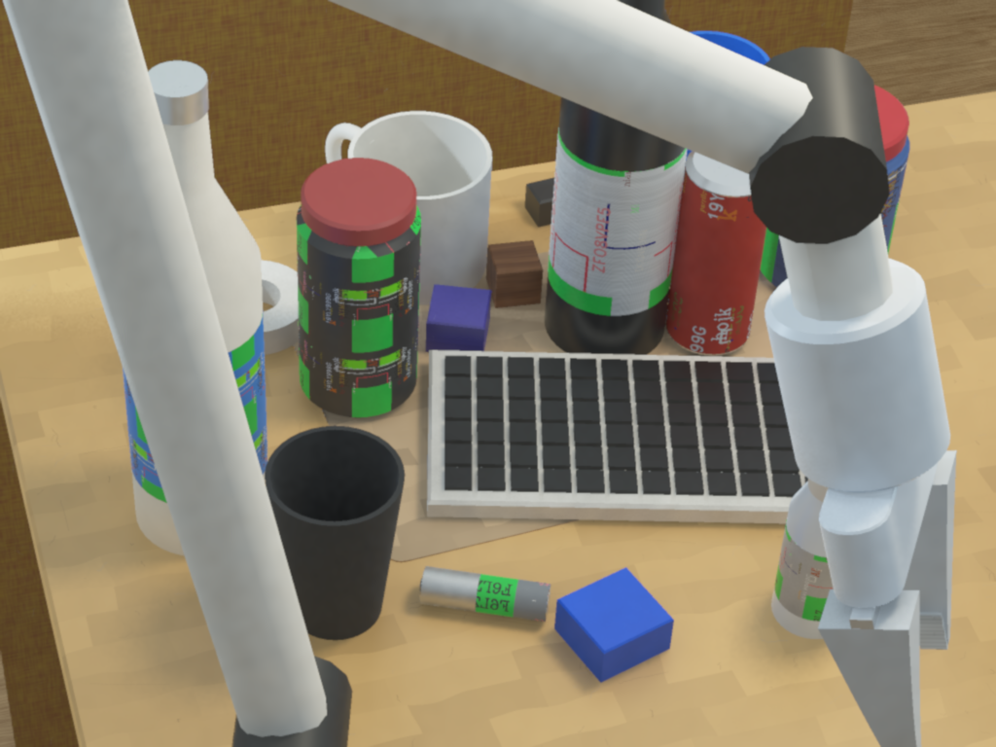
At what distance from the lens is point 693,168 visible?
54.11 inches

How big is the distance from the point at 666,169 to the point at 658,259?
69 mm

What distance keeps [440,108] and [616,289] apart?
0.522 metres

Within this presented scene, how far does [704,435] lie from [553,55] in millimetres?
552

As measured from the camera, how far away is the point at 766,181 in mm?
908

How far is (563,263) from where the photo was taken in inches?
55.45

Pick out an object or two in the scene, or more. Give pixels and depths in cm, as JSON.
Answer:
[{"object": "block", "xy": [458, 319], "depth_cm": 143.0}, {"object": "can", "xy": [714, 260], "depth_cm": 139.7}]

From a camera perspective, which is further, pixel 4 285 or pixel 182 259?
pixel 4 285

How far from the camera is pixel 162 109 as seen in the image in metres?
1.132

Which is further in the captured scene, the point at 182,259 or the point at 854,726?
the point at 854,726

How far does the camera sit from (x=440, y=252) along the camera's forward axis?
145.0cm

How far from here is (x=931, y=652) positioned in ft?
4.221

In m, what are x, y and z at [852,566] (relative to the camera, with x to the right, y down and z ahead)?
(0.147, 0.080, 0.973)

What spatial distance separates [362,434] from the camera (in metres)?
1.246

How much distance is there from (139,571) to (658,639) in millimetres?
291

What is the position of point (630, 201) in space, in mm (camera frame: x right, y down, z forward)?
(77, -99, 1357)

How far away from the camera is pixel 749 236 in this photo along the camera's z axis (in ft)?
4.555
